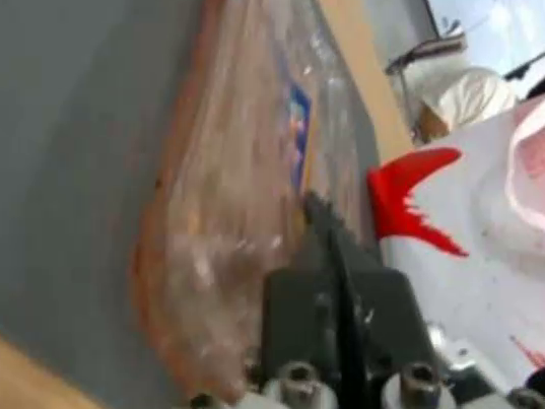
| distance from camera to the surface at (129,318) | 0.145 meters |
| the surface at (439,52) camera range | 2.240 meters |
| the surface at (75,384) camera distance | 0.122 meters |
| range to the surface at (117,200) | 0.154 meters |
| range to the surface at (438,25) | 2.966 meters |
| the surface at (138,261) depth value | 0.153 meters |
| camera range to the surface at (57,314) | 0.123 meters |
